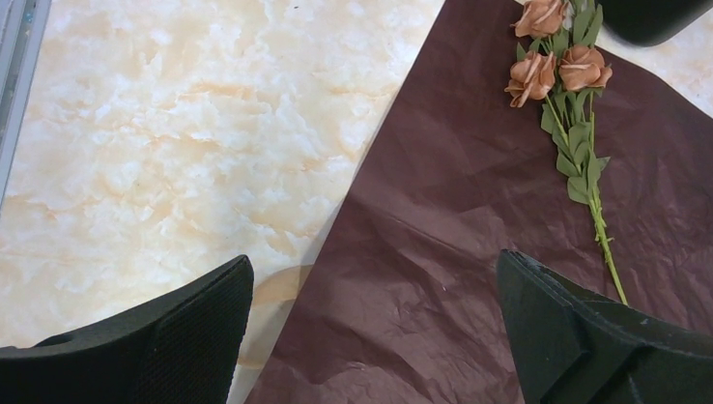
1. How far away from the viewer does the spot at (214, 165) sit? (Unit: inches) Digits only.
14.0
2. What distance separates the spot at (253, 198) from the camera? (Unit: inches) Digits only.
14.0
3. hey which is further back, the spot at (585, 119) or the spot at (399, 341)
spot at (585, 119)
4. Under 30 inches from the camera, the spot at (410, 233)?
Yes
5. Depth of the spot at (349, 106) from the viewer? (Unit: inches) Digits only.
14.9
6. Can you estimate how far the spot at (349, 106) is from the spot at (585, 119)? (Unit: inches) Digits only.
9.2
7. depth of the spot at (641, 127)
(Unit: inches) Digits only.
16.2
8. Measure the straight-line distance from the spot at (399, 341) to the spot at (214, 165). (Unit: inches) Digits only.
8.3
